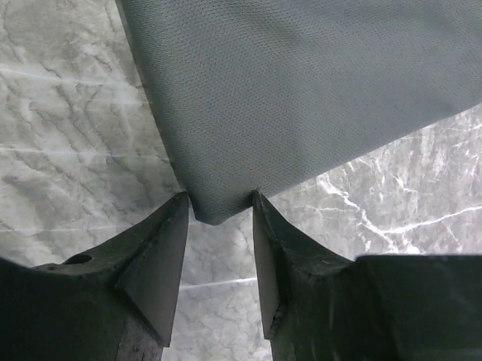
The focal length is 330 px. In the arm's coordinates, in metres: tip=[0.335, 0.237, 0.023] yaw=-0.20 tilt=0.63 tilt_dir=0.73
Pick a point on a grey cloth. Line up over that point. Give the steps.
Grey cloth: pixel (282, 71)
Going straight down, the gripper lands at: (218, 201)
Gap right in the image ≈ 0.029 m
Gap up in the image ≈ 0.057 m
Image right, in the arm's axes = (cos(yaw), sin(yaw)) = (cos(-0.20), sin(-0.20)) = (0.980, -0.199)
Image up, in the arm's axes = (-sin(yaw), cos(yaw)) = (0.199, 0.980)
Move = gap right * image right + gap up * image up = 0.029 * (0.980, -0.199) + 0.057 * (0.199, 0.980) = (0.040, 0.050) m
New position = tip + move = (0.335, 0.237) + (0.040, 0.050) = (0.375, 0.287) m
Length of the move = sqrt(0.040^2 + 0.050^2) = 0.064 m
Lined up to begin with (within 0.02 m)? 0.064 >= 0.02, so no
